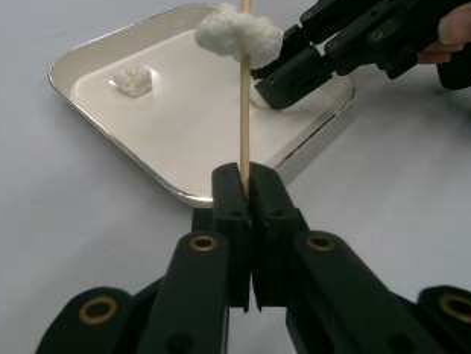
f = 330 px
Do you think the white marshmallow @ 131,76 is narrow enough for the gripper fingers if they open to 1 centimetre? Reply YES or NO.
NO.
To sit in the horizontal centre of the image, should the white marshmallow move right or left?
right
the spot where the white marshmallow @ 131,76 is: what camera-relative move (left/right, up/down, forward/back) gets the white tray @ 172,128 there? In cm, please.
2.6 left, 3.3 up, 0.9 forward
